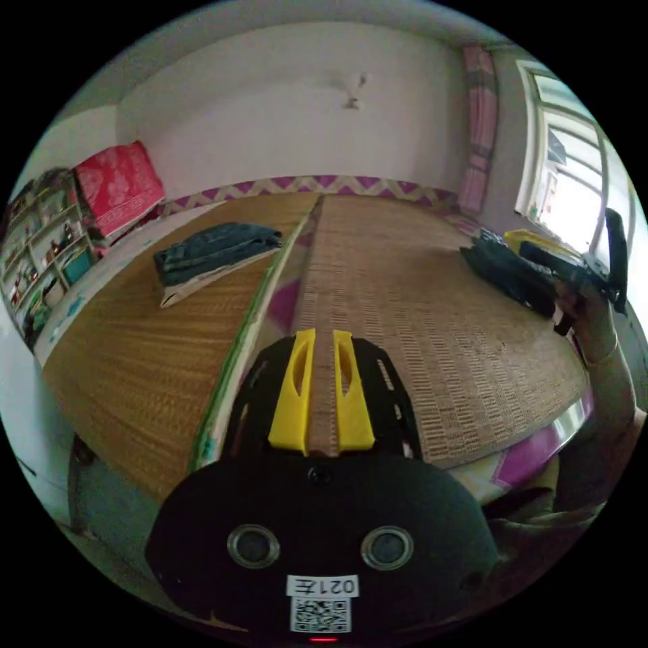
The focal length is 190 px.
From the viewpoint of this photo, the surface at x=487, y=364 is 14.0 inches away.
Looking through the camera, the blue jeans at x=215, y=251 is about 21.4 inches away.
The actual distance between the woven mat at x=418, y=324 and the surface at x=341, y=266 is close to 12.5 inches.
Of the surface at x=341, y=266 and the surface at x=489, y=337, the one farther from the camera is the surface at x=341, y=266.
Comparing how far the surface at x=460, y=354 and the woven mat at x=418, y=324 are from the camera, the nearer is the surface at x=460, y=354.
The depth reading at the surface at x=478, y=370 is 13.5 inches.
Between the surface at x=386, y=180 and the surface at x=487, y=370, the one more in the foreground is the surface at x=487, y=370.
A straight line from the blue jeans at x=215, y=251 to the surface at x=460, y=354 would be 30.5 inches long.
